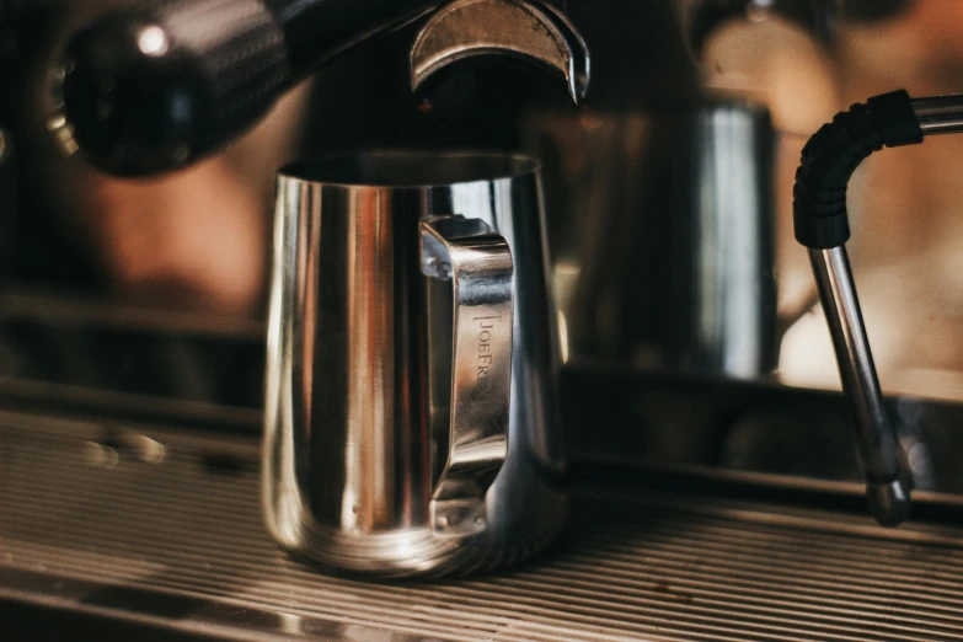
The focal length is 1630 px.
I'd like to know the width of the stainless steel milk pitcher at 411,363. A rough figure will do.
3 inches
Ignoring perspective, which is bigger, the stainless steel milk pitcher at 411,363 or the milk pitcher handle at 472,364?
the stainless steel milk pitcher
If I'm looking through this camera, how far away is the stainless steel milk pitcher at 411,363? A rough figure will do.
17 inches
